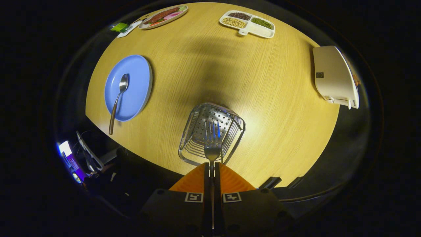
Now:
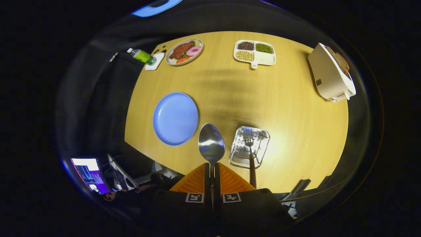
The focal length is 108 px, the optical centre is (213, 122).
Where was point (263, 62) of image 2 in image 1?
[256, 32]
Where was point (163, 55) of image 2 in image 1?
[140, 22]
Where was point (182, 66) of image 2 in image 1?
[152, 29]
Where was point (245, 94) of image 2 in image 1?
[221, 60]
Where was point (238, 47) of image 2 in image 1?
[230, 15]
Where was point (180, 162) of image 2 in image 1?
[132, 143]
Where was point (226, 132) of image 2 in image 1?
[184, 107]
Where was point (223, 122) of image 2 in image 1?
[182, 94]
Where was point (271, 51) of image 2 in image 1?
[271, 27]
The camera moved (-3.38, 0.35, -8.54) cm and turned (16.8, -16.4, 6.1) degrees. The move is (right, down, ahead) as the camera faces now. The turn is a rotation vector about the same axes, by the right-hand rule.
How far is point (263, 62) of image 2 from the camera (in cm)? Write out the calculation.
Same point in image 1: (256, 32)
Lens distortion: too large to triangulate
Depth by eye ≈ 28.5 cm
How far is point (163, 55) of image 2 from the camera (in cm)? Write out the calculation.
Same point in image 1: (140, 22)
Lens distortion: too large to triangulate
Depth by eye ≈ 45.1 cm
